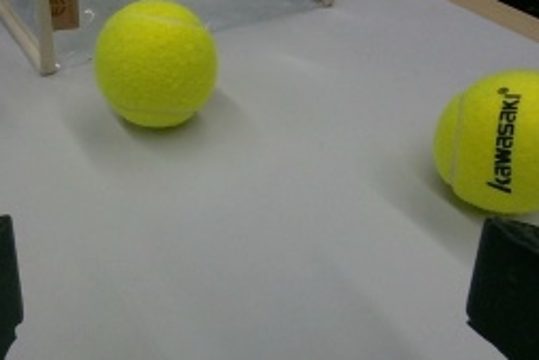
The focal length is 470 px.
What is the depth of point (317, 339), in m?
0.184
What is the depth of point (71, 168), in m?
0.245
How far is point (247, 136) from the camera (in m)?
0.270
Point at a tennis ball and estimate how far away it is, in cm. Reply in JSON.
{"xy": [518, 133], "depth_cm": 19.3}
